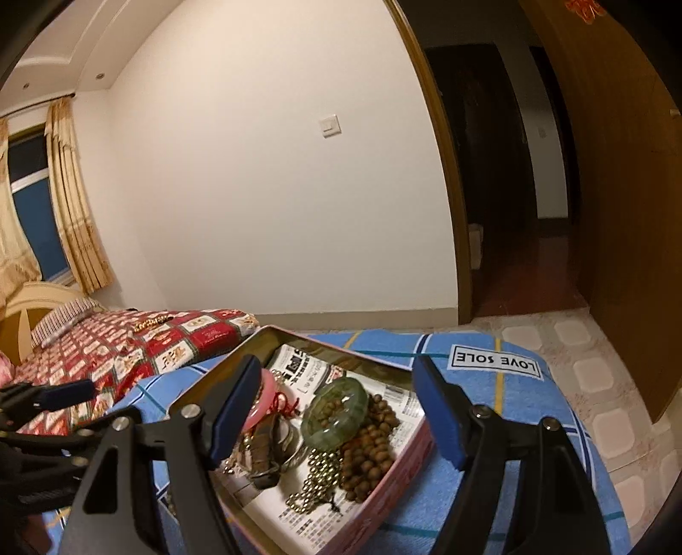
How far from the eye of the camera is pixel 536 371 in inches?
6.95

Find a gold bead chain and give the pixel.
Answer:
(316, 478)

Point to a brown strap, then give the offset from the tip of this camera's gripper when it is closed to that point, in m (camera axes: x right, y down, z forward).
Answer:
[264, 448], offset (-0.050, 0.076, 0.029)

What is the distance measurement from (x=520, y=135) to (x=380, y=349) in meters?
2.847

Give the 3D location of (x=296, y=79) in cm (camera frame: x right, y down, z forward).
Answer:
(-17.4, -101.1, 93.3)

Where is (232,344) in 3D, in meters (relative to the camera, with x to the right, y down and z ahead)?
(-0.203, 0.108, 0.496)

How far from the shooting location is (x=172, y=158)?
135.7 centimetres

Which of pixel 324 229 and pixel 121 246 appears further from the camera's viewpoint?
pixel 121 246

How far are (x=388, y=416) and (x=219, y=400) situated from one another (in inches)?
5.42

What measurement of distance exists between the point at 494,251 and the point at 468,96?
1.566m

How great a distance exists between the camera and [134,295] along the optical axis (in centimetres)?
186.1

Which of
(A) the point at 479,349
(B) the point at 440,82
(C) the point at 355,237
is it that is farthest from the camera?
(B) the point at 440,82

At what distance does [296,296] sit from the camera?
4.984ft

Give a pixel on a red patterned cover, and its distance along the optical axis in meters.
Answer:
[128,346], 0.464 meters

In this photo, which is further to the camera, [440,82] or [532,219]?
[532,219]

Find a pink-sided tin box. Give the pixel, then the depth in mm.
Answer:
[392,483], 110 mm

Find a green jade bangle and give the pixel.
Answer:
(335, 410)

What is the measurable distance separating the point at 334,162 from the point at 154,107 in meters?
1.507

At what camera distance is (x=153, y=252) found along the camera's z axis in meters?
1.846

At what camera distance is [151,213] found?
1.648 metres

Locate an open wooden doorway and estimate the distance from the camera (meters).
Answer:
[512, 192], 2.059 meters

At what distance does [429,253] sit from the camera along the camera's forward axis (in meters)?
1.146

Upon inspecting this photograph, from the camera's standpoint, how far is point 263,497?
0.478 ft
